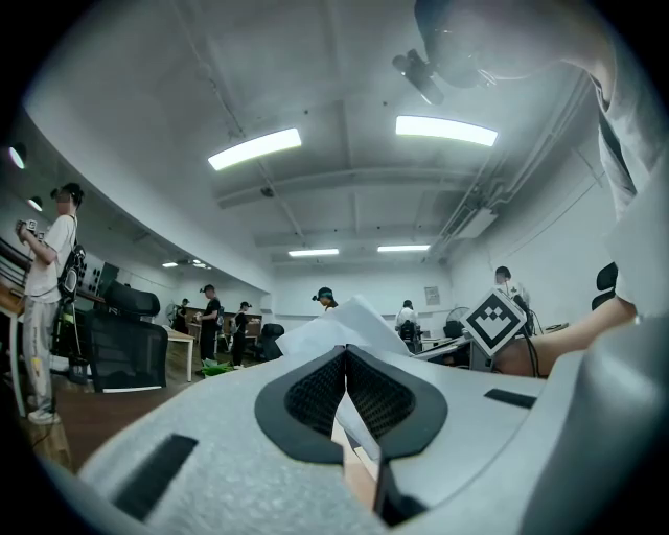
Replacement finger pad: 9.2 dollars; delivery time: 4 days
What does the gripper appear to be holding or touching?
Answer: It appears to have a thin white sheet, like paper or cloth, between its dark jaws.
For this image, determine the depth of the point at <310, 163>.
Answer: 2.34 m
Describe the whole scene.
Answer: A wide fisheye view shows a large white room with several people standing or working around it, many wearing headgear. There are desks and black office chairs, and a gripper with dark textured jaws is in the foreground. Someone's head and arm are close to the camera on the right.
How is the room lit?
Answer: It is brightly lit by long white ceiling lights.
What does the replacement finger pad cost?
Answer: 9.2 dollars
